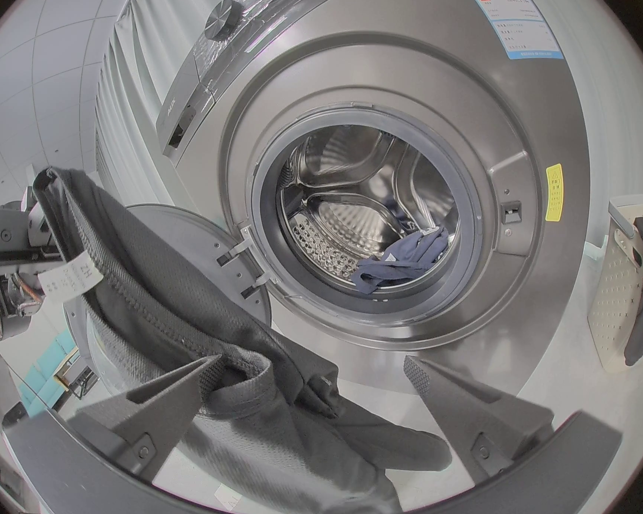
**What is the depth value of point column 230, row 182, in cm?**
I'd say 29.7cm.

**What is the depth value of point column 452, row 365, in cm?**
I'd say 28.6cm.

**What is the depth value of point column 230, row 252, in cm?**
I'd say 32.5cm.

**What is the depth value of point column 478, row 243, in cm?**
I'd say 17.5cm.

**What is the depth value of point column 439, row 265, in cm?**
I'd say 28.8cm.

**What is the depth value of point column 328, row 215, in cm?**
I'd say 60.8cm.

